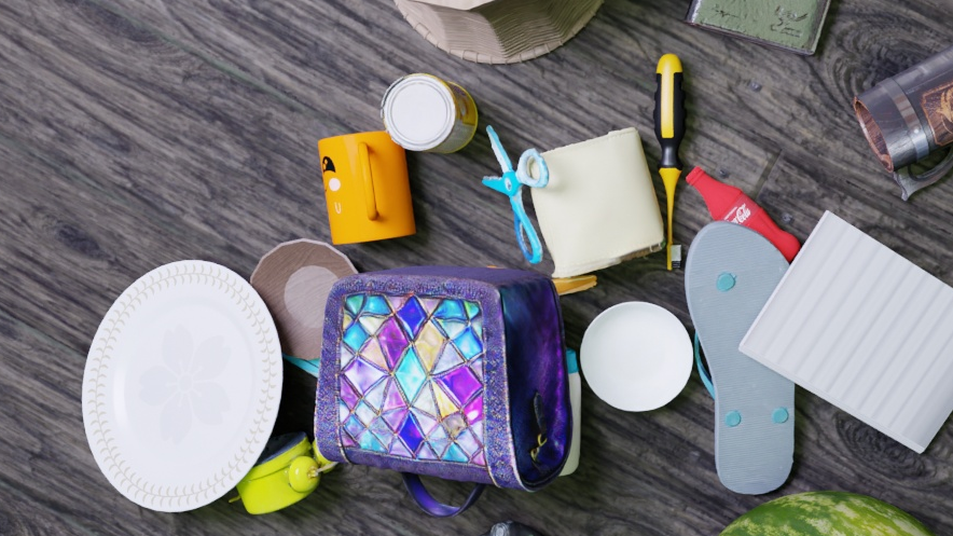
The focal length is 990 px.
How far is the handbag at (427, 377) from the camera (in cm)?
88.2
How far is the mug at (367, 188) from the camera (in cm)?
90.1
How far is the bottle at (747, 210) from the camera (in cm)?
90.0
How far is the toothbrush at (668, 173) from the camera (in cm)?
90.7
